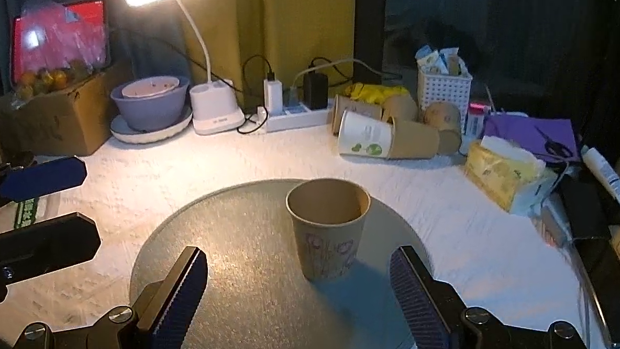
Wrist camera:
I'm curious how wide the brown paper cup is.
~6.1 centimeters
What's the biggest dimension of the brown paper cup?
~9.0 centimeters
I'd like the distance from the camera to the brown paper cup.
~25.4 centimeters
